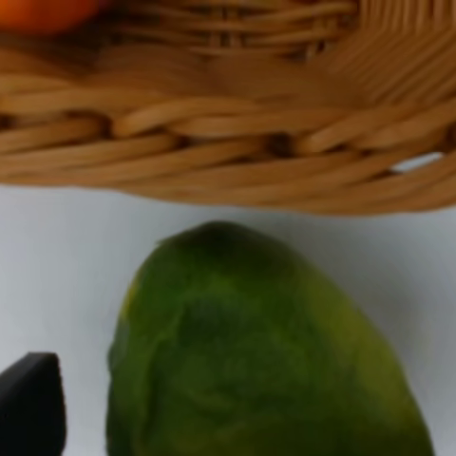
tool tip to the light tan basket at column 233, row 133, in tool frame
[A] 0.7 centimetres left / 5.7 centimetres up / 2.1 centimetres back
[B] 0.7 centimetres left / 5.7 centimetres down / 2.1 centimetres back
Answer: A
